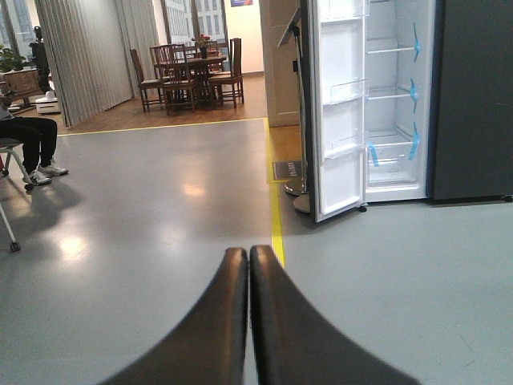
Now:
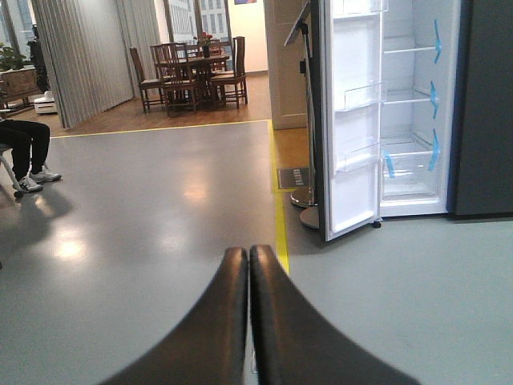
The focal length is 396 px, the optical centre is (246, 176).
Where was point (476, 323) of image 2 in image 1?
[445, 287]
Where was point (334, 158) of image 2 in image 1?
[323, 147]
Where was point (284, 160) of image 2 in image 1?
[279, 154]
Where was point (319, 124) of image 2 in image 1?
[309, 116]
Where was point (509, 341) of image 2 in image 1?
[472, 300]
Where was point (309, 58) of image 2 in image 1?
[300, 58]
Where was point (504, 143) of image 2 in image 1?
[476, 134]
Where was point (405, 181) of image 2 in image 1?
[388, 169]
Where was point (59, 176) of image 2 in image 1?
[66, 171]
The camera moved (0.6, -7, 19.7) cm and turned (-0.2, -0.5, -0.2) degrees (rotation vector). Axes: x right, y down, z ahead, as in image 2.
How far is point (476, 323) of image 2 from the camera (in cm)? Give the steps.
Same point in image 1: (445, 287)
Lens distortion: small
Corrected for the turn = (445, 287) rotated by (0.2, 0.5, 0.2) degrees = (449, 287)
Shift in y = 287 − 323 = -36 px
Pixels from centre = 287 − 176 = 111 px
Depth = (focal length × move down − pixels from centre × move ahead) / shift = (396 × (-7) − 111 × 19.7) / (-36) = (-2772 − 2186.7) / (-36) = -4958.7 / (-36) = 137.7 cm
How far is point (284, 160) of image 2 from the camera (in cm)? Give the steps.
Same point in image 1: (279, 154)
Lens distortion: small
Corrected for the turn = (279, 154) rotated by (0.2, 0.5, 0.2) degrees = (283, 153)
Shift in y = 153 − 160 = -7 px, too small to triangulate
Depth by eye ≈ 329.9 cm
